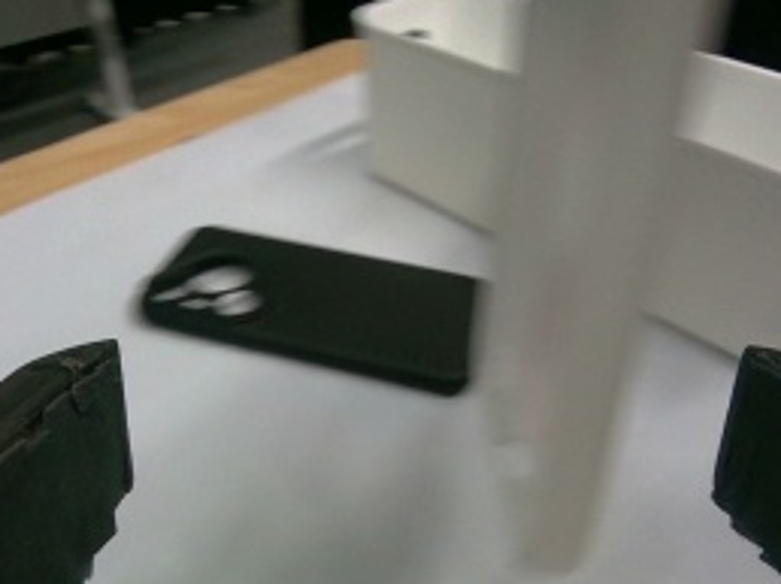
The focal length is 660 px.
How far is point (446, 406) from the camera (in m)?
0.286
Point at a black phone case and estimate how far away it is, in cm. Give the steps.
Position in the image: (370, 316)
Opposite edges: (165, 268), (469, 338)
Size in pixels = √((469 − 165)² + (338 − 268)²) = 312 px
True size ≈ 15.4 cm
Depth = focal length × true size / size in pixels = 660 × 15.4 / 312 = 32.6 cm
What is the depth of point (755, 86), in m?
0.326
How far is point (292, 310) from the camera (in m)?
0.312
